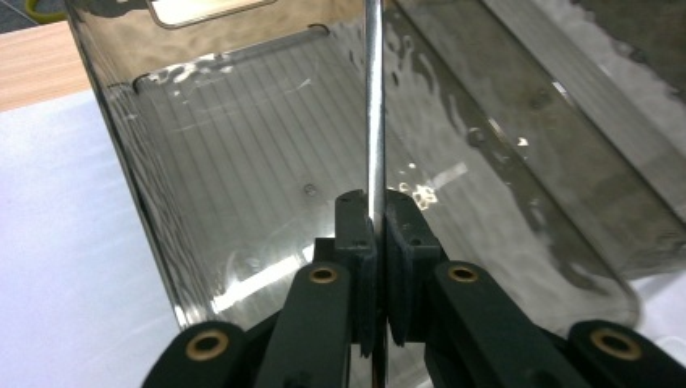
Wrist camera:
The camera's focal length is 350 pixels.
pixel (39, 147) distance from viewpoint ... 0.212 meters
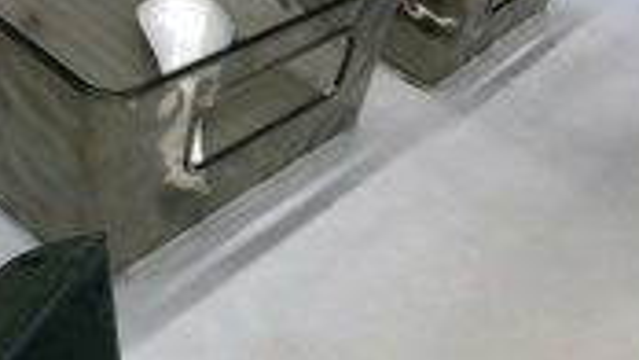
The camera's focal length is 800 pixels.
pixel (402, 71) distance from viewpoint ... 0.391 meters
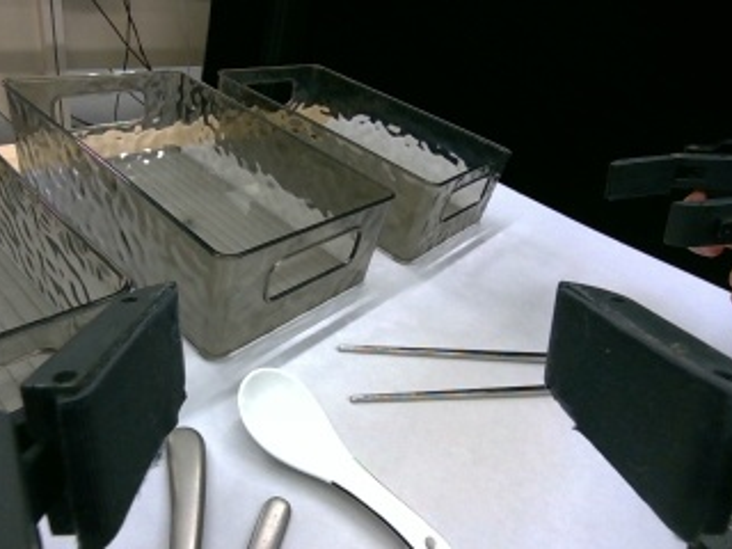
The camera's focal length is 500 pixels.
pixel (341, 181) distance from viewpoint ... 0.371 meters
